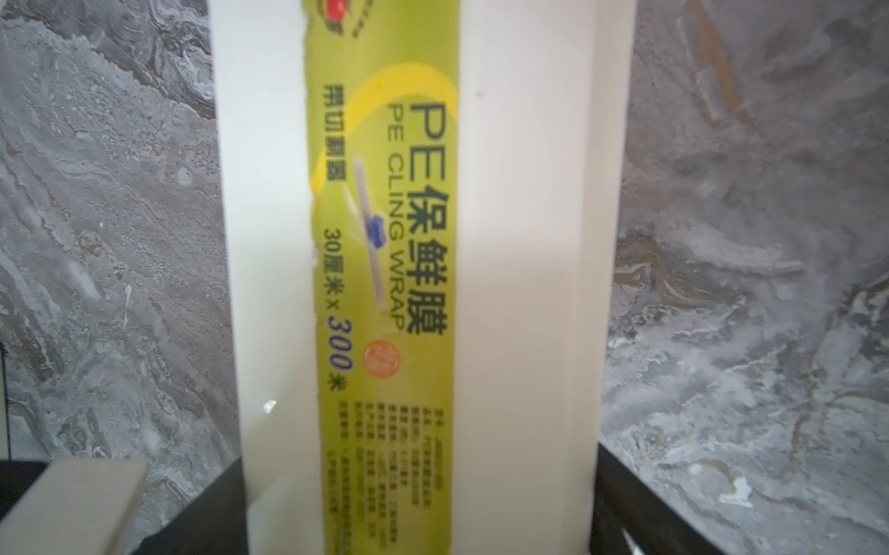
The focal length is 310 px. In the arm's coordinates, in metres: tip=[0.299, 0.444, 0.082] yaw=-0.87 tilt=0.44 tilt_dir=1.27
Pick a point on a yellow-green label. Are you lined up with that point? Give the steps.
Yellow-green label: pixel (381, 47)
Spot straight below the gripper: (428, 450)
Gap right in the picture ≈ -0.001 m
Gap up in the picture ≈ 0.093 m
Picture right, in the arm's axes = (cos(yaw), sin(yaw)) = (cos(-0.87), sin(-0.87)) = (0.645, -0.764)
Picture up, in the arm's axes = (-sin(yaw), cos(yaw)) = (0.764, 0.645)
Move = gap right * picture right + gap up * picture up = -0.001 * (0.645, -0.764) + 0.093 * (0.764, 0.645) = (0.070, 0.061) m
Goal = tip + move = (0.299, 0.444) + (0.070, 0.061) = (0.369, 0.505) m
Length of the move = sqrt(0.070^2 + 0.061^2) = 0.093 m
Lined up (within 0.02 m)? 0.093 >= 0.02, so no
